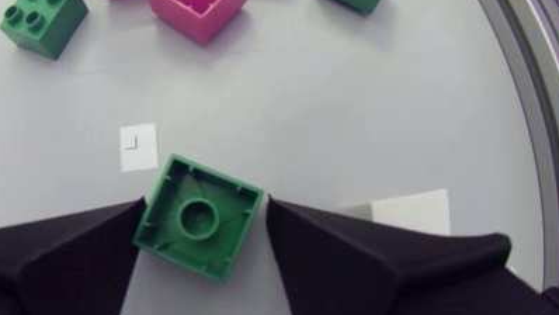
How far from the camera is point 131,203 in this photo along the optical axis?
0.089 m

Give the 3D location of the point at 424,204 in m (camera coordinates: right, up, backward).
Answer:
(0.049, -0.016, -0.099)

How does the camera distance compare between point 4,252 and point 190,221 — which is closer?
point 4,252

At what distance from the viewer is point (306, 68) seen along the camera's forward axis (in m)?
0.135

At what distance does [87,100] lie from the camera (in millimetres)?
115

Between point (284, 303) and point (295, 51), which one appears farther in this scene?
point (295, 51)

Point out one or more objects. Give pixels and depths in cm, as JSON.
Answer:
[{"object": "green brick", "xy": [198, 221], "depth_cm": 9.6}, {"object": "small white marker", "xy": [138, 145], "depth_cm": 11.6}]

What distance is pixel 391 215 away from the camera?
97 millimetres

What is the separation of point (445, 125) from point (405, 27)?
0.179 feet

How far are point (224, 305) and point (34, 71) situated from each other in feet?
0.441

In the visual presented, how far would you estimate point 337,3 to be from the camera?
0.146 m

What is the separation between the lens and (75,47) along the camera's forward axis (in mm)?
118

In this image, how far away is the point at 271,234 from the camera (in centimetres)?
11.0

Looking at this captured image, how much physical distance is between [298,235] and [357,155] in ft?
0.188

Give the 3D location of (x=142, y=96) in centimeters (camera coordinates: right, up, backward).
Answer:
(-5.6, 2.5, -12.0)

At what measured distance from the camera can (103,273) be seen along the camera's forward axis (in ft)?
0.219

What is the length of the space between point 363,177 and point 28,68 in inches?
6.33
